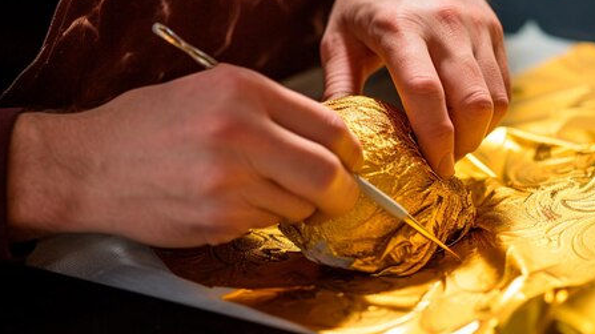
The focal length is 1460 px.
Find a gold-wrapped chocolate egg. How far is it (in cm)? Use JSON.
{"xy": [399, 182], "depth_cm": 66.4}
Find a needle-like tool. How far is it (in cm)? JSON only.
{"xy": [357, 177], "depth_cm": 64.6}
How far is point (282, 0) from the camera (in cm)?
84.3
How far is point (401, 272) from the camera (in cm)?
67.0
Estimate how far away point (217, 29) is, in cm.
80.8
